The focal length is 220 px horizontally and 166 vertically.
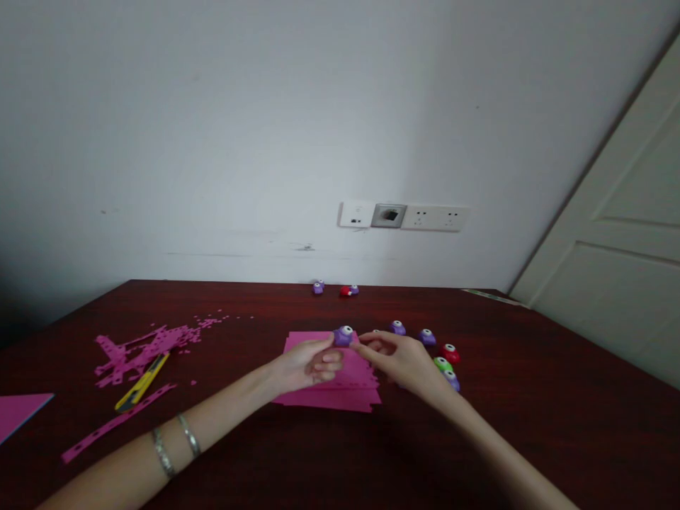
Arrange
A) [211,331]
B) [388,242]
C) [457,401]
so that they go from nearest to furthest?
[457,401] → [211,331] → [388,242]

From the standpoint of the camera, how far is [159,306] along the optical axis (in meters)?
0.503

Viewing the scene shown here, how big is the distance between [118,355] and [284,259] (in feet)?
1.498

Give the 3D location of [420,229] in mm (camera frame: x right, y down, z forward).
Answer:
(215, -96, 661)

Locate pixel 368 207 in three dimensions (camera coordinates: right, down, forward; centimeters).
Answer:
(7.0, -17.0, 60.6)

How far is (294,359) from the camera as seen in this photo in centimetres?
31.2

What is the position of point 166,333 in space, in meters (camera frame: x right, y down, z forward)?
(-0.374, 0.226, 0.417)

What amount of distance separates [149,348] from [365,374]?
41.6 centimetres

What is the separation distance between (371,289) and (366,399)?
15.64 inches

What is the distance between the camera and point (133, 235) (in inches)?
21.48

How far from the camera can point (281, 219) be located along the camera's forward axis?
0.600 m

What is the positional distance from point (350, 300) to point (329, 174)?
459mm

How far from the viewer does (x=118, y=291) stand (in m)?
0.554

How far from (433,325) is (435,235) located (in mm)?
317

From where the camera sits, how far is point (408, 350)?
303 mm

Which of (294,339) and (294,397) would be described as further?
(294,339)

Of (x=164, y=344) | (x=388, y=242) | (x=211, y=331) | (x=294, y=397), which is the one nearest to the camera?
(x=294, y=397)

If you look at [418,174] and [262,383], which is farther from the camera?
[418,174]

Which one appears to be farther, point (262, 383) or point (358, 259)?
point (358, 259)

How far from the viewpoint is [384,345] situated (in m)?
0.353

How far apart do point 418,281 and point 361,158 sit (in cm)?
51.6

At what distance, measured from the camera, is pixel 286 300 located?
0.620 meters

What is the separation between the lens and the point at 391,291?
0.724 m
